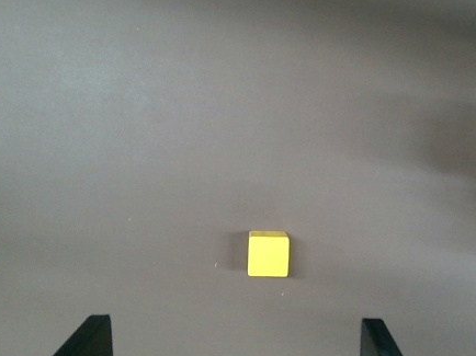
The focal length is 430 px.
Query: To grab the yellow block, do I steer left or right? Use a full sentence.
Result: Horizontally, the yellow block is offset from the gripper to the right.
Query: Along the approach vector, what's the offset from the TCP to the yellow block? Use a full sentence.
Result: The remaining forward travel before the fingers are even with the yellow block is 354 mm.
